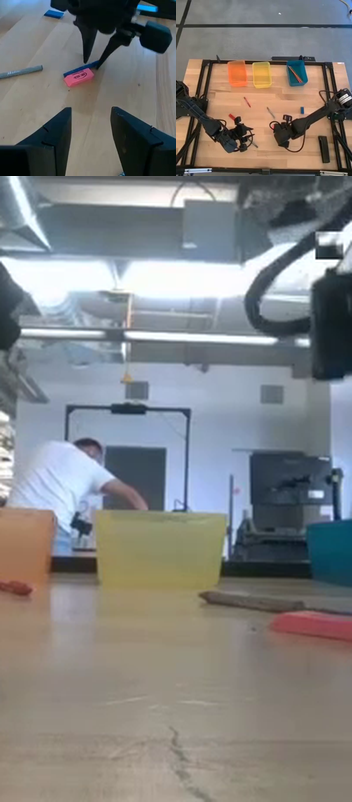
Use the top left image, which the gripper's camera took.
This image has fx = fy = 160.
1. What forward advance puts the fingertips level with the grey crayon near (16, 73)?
Estimated 178 mm.
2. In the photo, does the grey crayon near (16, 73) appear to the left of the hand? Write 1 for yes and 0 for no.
1
